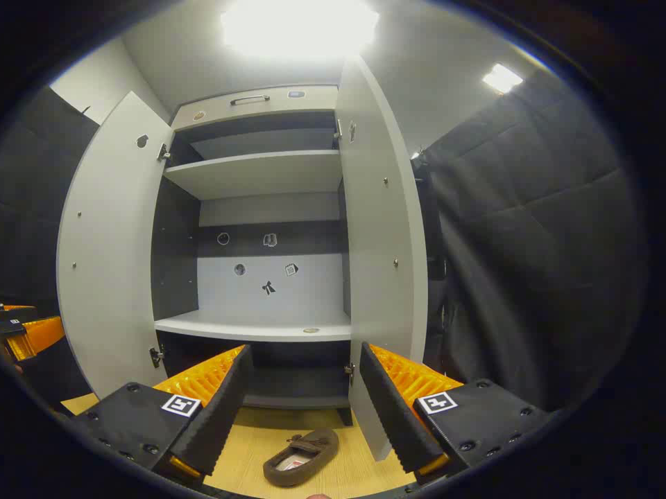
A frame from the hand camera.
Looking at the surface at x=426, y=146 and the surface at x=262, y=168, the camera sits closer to the surface at x=262, y=168.
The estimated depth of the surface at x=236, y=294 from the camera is 66.0 cm.
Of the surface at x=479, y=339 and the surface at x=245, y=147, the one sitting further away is the surface at x=479, y=339.
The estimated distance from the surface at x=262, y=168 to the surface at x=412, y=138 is 137.1 cm.
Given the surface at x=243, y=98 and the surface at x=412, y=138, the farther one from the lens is the surface at x=412, y=138.
